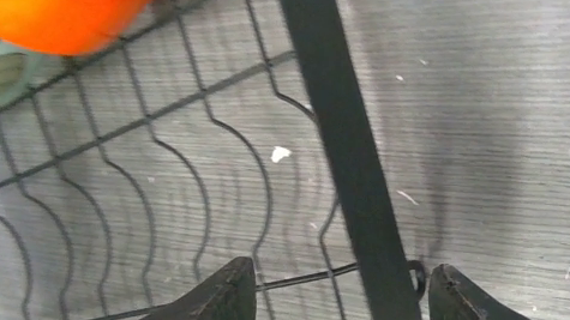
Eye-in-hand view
[INFO] the dish rack at (183, 157) along-axis offset from the fingertips: 11.1 centimeters
[INFO] the dish rack at (183, 157) left or right of hand: Left
